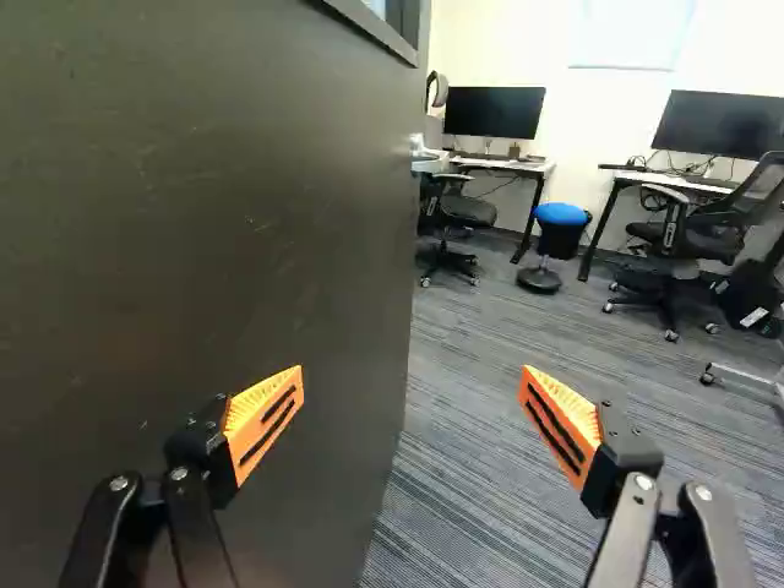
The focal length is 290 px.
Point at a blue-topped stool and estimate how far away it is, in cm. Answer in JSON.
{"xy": [561, 221], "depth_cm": 183.9}
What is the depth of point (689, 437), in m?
1.197
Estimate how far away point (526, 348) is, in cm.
163.8
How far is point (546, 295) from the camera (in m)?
2.139
